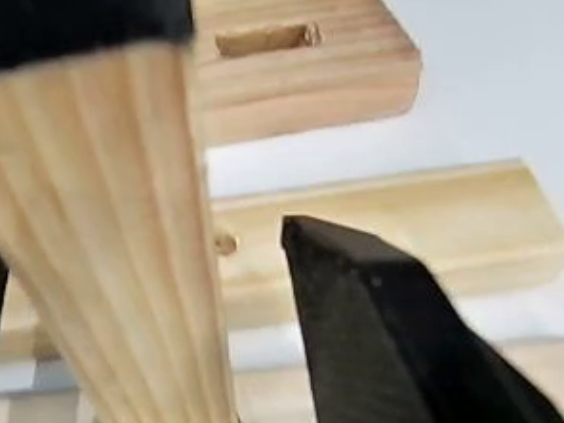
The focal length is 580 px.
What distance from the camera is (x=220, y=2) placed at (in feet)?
0.708

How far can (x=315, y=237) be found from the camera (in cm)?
9.6

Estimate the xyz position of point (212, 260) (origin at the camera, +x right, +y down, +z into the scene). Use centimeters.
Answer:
(-1.0, 0.7, 7.9)

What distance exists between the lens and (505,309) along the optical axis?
18.5cm

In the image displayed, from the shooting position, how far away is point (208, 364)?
98mm

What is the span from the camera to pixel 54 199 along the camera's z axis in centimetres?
6.3

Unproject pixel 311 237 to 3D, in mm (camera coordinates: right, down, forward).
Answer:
(4, 4, 97)

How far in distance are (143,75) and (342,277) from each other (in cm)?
4.0

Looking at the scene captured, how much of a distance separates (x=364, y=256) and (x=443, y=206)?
0.346 ft

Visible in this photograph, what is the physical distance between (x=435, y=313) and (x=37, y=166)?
0.048 meters

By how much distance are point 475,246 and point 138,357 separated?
116mm

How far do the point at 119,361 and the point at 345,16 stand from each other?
0.170 meters

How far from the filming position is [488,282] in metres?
0.182

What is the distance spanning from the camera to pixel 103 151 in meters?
0.062

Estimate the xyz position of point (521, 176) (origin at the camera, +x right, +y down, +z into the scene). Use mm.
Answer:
(70, -11, 191)

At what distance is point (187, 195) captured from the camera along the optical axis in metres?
0.069

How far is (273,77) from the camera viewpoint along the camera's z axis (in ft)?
0.643
